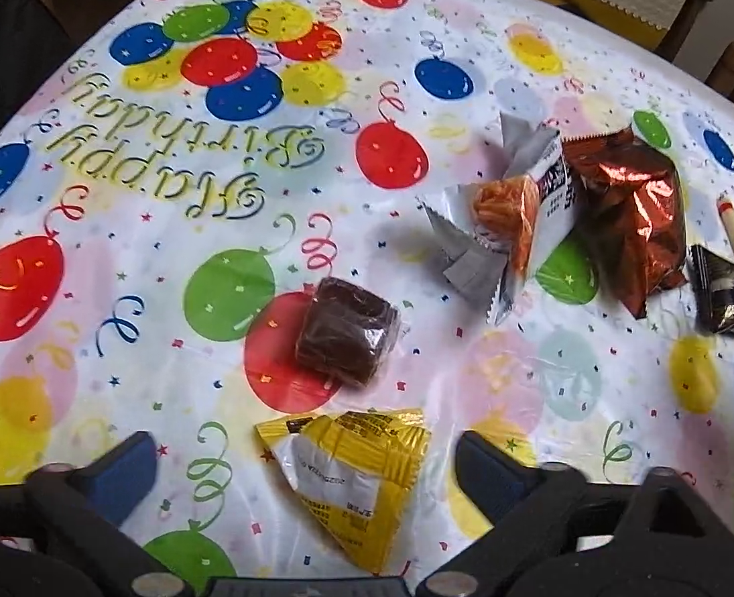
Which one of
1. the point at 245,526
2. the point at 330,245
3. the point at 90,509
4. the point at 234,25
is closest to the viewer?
the point at 90,509

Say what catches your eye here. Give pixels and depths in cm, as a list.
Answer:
- yellow triangular foil packet (352, 475): 15.0 cm
- balloon-print plastic tablecloth (57, 220): 19.7 cm

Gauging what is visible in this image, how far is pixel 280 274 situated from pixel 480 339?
0.090 m

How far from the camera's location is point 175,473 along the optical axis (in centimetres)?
16.1

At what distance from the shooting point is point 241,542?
0.508ft

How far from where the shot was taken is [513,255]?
187mm

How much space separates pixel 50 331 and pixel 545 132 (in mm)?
242

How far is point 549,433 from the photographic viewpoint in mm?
198

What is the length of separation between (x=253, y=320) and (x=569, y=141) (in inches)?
6.61

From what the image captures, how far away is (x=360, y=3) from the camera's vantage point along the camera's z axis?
329mm

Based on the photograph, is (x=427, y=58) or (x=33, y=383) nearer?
(x=33, y=383)

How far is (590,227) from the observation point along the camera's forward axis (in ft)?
0.798

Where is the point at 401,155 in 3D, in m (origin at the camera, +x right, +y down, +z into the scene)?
(0.019, -0.074, 0.255)

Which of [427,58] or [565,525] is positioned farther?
[427,58]

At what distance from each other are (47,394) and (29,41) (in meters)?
0.354

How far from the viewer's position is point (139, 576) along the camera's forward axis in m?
0.057

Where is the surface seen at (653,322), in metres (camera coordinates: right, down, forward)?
(0.156, 0.011, 0.240)

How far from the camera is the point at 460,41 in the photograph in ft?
1.077
